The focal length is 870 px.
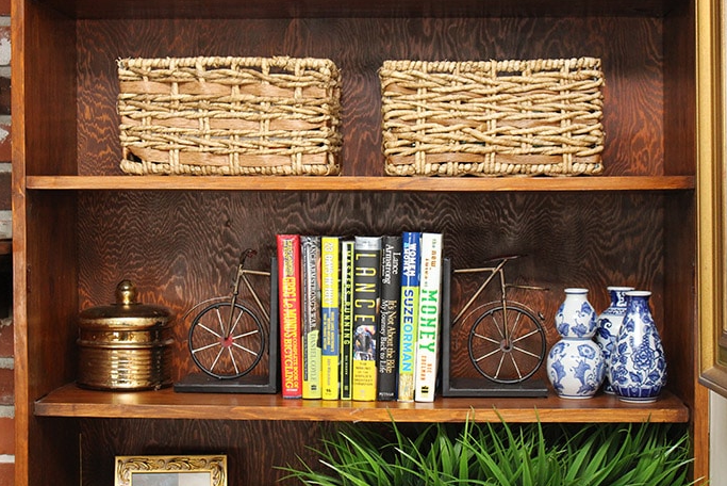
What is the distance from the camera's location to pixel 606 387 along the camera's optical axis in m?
1.63

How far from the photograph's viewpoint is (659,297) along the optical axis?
5.65 ft

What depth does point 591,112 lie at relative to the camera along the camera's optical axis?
1511mm

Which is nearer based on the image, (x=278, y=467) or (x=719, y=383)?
(x=719, y=383)

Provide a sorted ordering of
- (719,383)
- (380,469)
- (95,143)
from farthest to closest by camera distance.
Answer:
(95,143)
(380,469)
(719,383)

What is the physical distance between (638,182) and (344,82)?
2.02 ft

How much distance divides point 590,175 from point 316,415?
0.63m

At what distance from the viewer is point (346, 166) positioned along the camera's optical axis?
1.75m

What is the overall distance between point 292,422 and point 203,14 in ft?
2.74

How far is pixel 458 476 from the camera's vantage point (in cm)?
150

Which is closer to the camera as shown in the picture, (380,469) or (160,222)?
(380,469)

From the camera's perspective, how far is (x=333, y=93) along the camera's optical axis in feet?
5.20

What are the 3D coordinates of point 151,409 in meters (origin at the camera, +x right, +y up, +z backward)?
(-0.37, -0.29, -1.52)

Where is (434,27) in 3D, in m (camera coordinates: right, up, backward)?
(0.14, 0.43, -1.74)

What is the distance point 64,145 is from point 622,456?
3.90ft

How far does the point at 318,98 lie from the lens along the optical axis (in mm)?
1530

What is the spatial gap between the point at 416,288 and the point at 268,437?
1.56 feet

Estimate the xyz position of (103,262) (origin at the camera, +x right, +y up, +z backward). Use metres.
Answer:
(-0.53, -0.04, -1.78)

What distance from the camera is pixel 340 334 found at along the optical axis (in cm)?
158

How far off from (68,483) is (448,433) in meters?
0.74

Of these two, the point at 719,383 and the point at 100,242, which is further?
the point at 100,242

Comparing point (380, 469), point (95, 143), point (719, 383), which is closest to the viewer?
point (719, 383)

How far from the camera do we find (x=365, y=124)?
5.73 feet
